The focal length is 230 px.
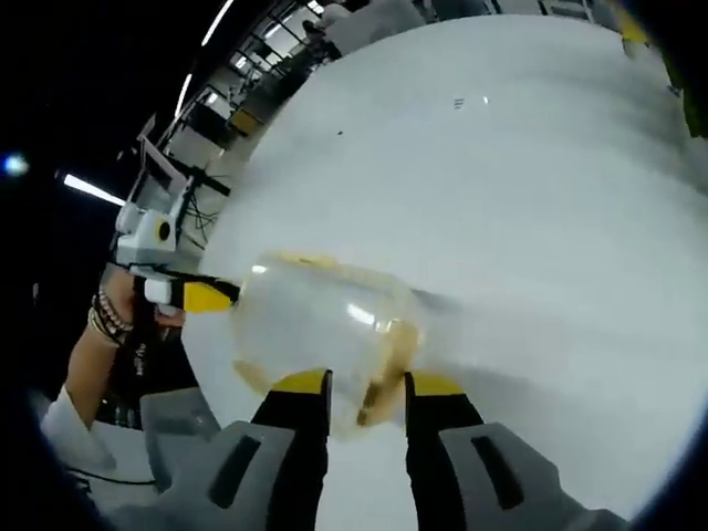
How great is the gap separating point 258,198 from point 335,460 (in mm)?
508

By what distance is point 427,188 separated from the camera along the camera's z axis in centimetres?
22.4

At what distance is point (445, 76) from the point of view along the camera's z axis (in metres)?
0.272

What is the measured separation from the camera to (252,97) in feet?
11.146

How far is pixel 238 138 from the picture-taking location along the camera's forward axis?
4.402 m

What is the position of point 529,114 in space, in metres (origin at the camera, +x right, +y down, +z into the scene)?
(0.191, -0.179, 0.174)

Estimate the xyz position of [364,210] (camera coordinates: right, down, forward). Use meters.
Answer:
(0.001, -0.067, 0.264)

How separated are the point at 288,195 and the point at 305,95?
0.541m

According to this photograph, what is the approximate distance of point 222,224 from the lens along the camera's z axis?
0.591m

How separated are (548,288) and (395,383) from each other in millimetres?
129

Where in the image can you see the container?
(314, 332)

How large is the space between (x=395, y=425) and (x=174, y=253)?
310 mm

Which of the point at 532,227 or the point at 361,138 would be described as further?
the point at 361,138

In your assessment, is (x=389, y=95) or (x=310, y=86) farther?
(x=310, y=86)

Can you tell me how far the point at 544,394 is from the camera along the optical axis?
110mm

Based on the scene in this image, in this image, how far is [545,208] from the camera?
5.85 inches

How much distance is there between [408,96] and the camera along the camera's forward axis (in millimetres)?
300

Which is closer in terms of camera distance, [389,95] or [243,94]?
[389,95]
